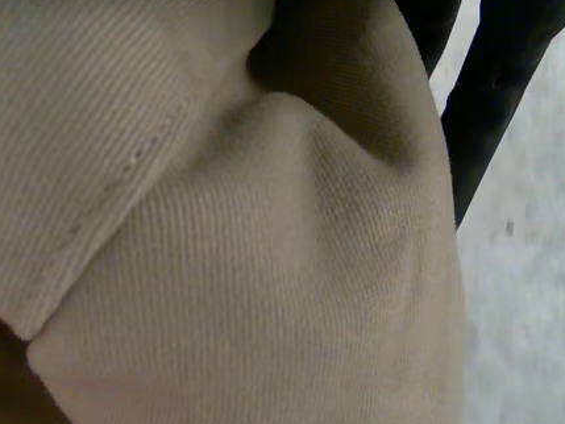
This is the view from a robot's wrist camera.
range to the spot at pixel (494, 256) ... 46.7 cm.
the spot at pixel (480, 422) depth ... 42.7 cm.
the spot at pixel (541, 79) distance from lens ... 51.7 cm.
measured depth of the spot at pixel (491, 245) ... 47.0 cm.
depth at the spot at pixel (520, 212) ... 47.8 cm.
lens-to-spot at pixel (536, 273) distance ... 46.2 cm.
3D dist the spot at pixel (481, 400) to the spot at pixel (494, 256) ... 12.6 cm.
